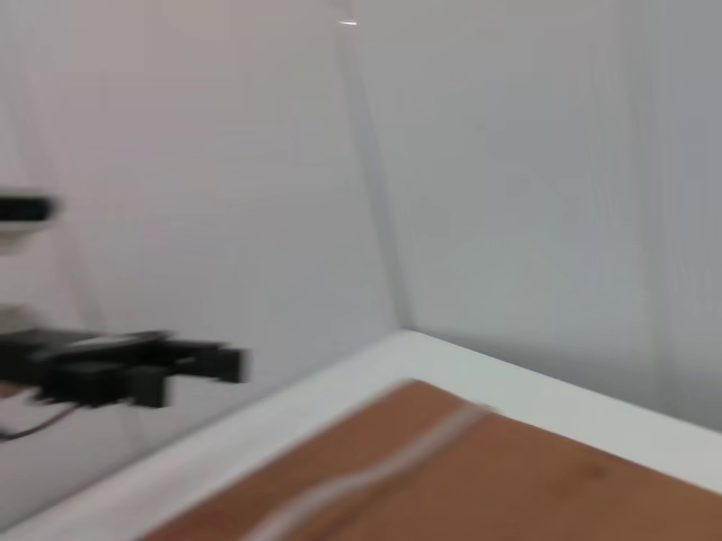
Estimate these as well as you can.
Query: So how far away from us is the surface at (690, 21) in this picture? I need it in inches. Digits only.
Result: 22.2
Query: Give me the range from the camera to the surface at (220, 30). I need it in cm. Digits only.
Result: 80.3
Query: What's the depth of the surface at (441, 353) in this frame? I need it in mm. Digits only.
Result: 881
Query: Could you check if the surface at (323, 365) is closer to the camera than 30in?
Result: no
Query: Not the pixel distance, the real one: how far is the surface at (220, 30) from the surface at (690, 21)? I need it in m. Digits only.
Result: 0.504
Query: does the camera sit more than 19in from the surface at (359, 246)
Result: yes
